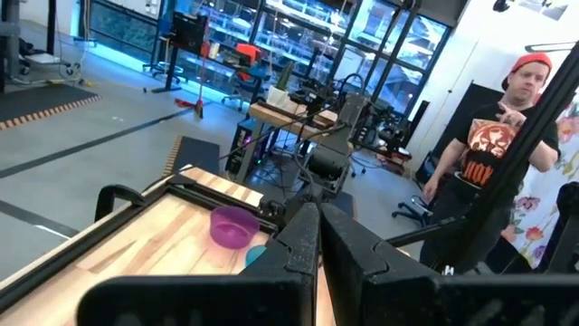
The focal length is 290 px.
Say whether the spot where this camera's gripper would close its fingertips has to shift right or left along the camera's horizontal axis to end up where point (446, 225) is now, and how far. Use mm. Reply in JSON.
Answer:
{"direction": "right", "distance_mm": 382}

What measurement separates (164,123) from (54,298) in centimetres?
352.6

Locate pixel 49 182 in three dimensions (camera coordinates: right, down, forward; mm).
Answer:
(-1656, 114, 1972)

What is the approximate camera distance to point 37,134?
2456mm

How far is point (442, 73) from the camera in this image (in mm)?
4695

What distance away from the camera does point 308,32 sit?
14.874 feet

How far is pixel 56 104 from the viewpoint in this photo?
3.060 metres

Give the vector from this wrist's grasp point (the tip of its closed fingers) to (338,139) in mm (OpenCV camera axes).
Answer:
(83, -73, 481)

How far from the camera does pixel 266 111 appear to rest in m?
2.258

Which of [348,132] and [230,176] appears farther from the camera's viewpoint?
[230,176]

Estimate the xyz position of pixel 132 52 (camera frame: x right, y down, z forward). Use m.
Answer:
(-2.697, -1.900, 4.898)

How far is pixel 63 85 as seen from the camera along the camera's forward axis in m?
3.613

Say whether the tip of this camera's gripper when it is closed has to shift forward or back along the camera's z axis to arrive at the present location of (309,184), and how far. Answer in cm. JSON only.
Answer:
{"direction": "forward", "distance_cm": 43.5}

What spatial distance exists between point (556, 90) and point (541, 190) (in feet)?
10.003

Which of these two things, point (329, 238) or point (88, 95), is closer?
point (329, 238)

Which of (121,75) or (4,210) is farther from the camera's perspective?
(121,75)

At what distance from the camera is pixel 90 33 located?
15.952 feet

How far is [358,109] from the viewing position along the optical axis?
25.24 inches

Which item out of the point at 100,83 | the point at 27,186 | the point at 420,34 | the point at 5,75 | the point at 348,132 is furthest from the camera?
the point at 420,34

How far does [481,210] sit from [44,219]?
2.144 metres

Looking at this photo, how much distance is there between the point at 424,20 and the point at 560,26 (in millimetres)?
1746

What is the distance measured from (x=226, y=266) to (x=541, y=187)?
347.7cm

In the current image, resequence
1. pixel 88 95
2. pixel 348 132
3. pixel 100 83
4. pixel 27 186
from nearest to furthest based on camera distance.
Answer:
pixel 348 132 → pixel 27 186 → pixel 88 95 → pixel 100 83

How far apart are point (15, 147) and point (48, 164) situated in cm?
30.9

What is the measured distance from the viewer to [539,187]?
9.601 feet

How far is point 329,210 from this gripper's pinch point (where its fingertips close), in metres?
0.012

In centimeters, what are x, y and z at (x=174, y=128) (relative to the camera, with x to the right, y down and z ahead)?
(-146.9, -46.6, 362.8)
